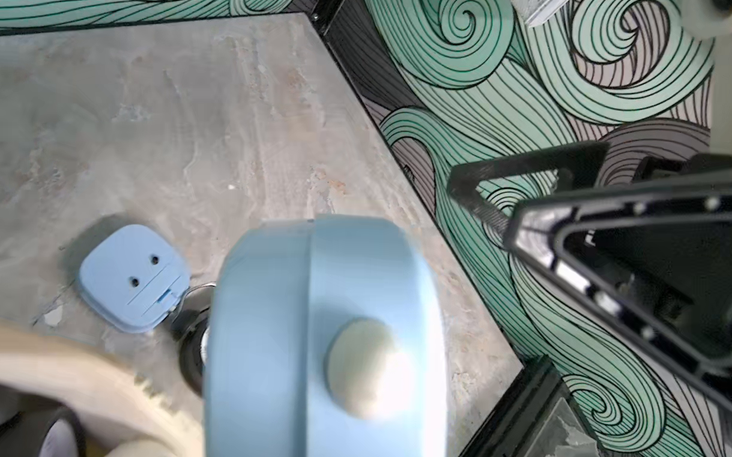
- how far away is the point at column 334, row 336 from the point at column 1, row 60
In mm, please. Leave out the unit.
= 567
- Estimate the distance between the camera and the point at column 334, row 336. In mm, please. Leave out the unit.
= 70
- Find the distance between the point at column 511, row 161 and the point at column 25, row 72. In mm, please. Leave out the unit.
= 524
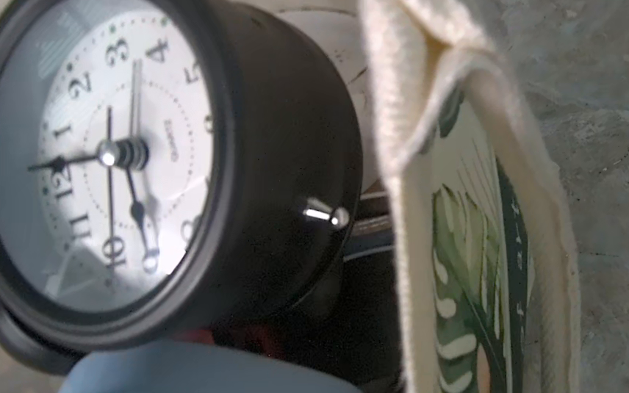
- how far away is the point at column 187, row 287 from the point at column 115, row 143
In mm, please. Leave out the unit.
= 36
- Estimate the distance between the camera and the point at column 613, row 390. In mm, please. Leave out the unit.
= 248
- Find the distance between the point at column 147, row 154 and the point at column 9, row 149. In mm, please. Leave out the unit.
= 38
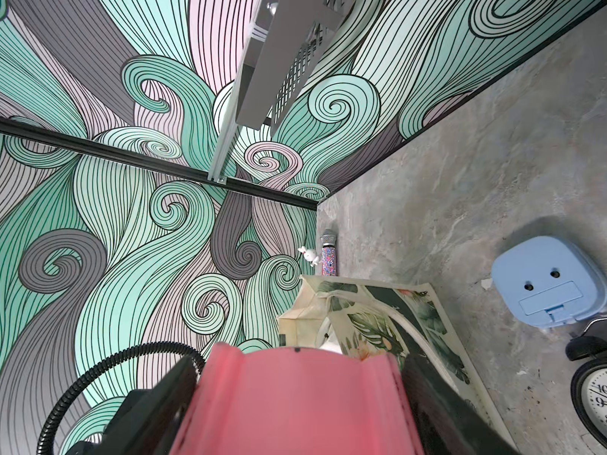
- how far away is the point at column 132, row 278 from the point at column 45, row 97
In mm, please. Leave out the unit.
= 443
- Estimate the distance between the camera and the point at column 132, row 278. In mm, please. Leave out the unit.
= 680
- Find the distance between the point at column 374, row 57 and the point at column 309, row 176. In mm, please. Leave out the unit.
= 392
